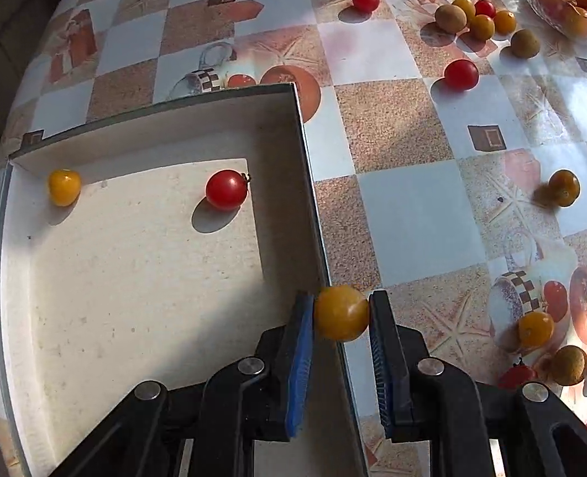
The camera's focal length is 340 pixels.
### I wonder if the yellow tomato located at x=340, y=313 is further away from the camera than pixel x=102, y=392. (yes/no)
No.

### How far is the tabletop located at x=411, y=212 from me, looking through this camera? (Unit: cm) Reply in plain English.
Seen from the camera, the tabletop located at x=411, y=212 lies at a depth of 18.4 cm.

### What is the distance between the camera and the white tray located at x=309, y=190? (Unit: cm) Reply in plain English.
In camera coordinates, the white tray located at x=309, y=190 has a depth of 16.2 cm.

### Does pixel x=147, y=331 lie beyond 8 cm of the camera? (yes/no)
Yes.

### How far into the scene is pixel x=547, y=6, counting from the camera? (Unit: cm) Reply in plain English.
Pixel x=547, y=6 is at a depth of 19.2 cm.

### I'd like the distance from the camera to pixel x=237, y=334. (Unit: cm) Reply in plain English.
Seen from the camera, pixel x=237, y=334 lies at a depth of 17.2 cm.

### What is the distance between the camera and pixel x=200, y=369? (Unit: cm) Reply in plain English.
The image puts pixel x=200, y=369 at a depth of 16.8 cm.

